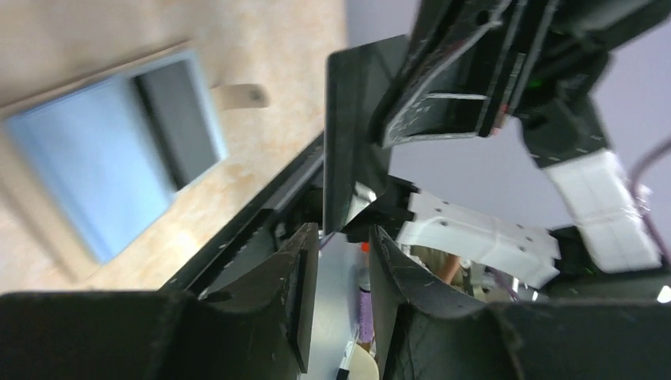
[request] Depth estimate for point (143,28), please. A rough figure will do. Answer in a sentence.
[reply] In this image, the depth of point (143,28) is roughly 23 centimeters.
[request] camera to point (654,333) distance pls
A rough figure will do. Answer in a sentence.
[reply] Seen from the camera, point (654,333) lies at a depth of 3 centimeters.
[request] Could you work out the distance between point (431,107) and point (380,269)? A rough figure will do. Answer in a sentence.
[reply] From point (431,107) to point (380,269) it is 11 centimeters.
